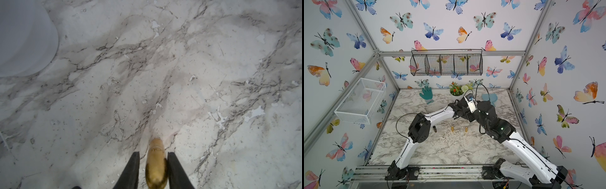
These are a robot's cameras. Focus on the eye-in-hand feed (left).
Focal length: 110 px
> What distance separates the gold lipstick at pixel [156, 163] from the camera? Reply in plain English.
Measured from the camera, the gold lipstick at pixel [156, 163] is 8.3 centimetres away.
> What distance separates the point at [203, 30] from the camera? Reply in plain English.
Measured from the camera, the point at [203, 30] is 15.7 centimetres away.
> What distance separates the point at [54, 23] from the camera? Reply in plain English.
Measured from the camera, the point at [54, 23] is 14.7 centimetres away.
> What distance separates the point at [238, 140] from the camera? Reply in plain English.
Measured from the camera, the point at [238, 140] is 14.4 centimetres away.
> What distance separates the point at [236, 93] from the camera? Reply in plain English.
Measured from the camera, the point at [236, 93] is 15.0 centimetres away.
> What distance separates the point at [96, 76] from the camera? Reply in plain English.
Measured from the camera, the point at [96, 76] is 14.3 centimetres away.
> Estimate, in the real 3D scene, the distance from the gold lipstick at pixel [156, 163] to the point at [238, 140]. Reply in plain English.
The direct distance between the gold lipstick at pixel [156, 163] and the point at [238, 140] works out to 13.0 centimetres.
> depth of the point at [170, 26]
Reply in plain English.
The camera sees the point at [170, 26] at a depth of 15.5 centimetres.
